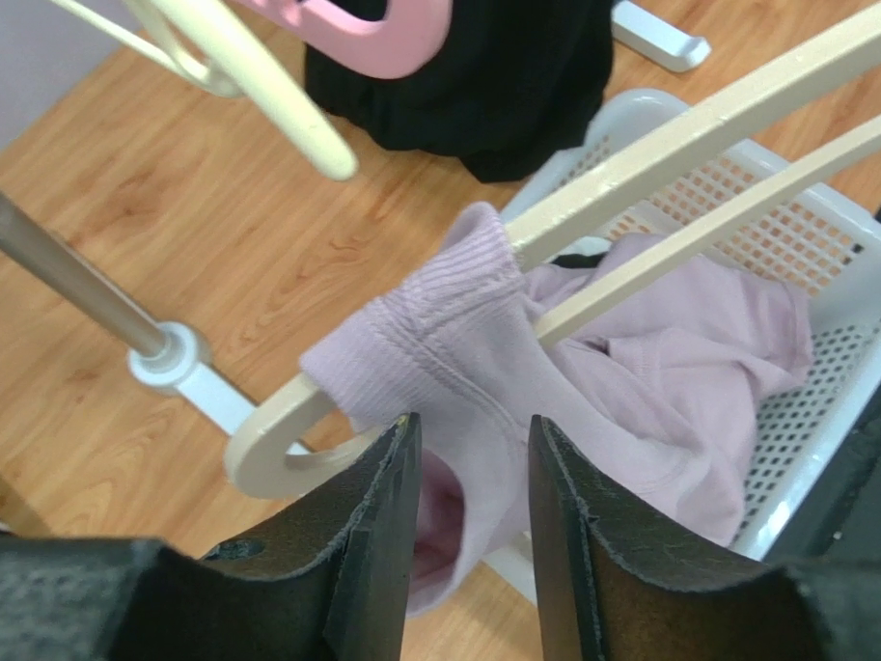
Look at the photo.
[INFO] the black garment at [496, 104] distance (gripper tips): 0.366 m.
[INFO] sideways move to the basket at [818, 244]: Right: 0.260 m.
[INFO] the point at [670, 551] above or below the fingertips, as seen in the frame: Below.
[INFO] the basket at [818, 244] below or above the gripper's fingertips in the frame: Above.
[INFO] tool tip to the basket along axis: 0.293 m.
